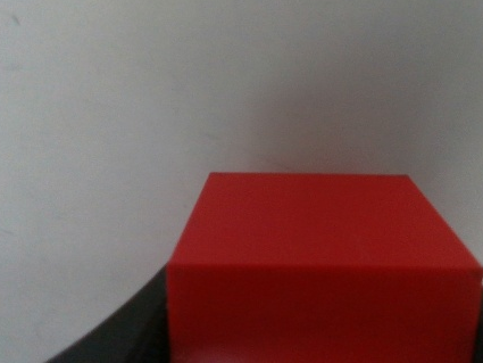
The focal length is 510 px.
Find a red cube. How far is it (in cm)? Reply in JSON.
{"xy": [324, 272], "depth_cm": 9.1}
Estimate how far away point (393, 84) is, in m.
0.146
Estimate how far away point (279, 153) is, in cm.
14.9
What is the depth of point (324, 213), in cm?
11.8
